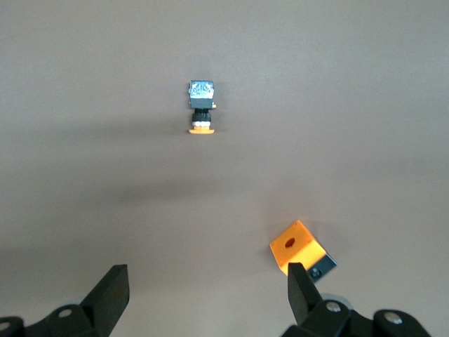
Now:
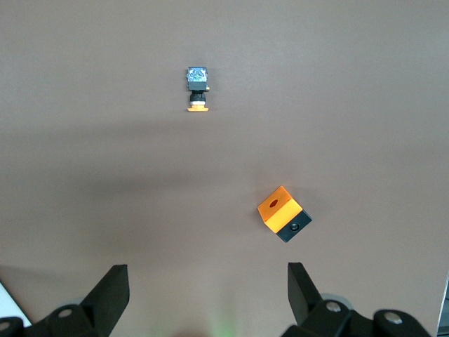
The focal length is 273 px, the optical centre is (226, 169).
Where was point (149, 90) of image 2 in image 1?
[144, 107]
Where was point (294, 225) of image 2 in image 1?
[315, 271]
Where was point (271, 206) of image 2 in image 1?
[286, 245]
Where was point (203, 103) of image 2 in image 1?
[208, 124]
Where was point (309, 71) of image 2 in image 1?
[334, 86]
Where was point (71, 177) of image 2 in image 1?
[49, 208]
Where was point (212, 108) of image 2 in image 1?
[218, 129]
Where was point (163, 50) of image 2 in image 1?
[161, 59]
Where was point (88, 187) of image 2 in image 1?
[68, 219]
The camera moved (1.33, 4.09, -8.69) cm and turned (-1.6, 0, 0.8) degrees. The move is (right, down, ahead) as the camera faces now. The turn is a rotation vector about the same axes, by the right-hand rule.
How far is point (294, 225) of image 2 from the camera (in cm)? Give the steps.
Same point in image 1: (315, 271)
Lens distortion: small
Corrected for the turn = (315, 271) rotated by (1.6, 0, -0.8) degrees = (315, 261)
Disparity in y = 261 - 225 = 36 px
Pixels from centre = 261 - 169 = 92 px
Depth = (focal length · move down - pixels from centre · move ahead) / disparity = (273 · 4.09 - 92 · (-8.69)) / 36 = (1116.57 - (-799.48)) / 36 = 1916.05 / 36 = 53.2 cm
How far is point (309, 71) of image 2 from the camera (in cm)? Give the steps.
Same point in image 1: (334, 86)
Lens distortion: small
Corrected for the turn = (334, 86) rotated by (1.6, 0, -0.8) degrees = (334, 76)
Disparity in x = 334 - 309 = 25 px
Pixels from centre = 334 - 226 = 108 px
Depth = (focal length · move right - pixels from centre · move ahead) / disparity = (273 · 1.33 - 108 · (-8.69)) / 25 = (363.09 - (-938.52)) / 25 = 1301.61 / 25 = 52.1 cm
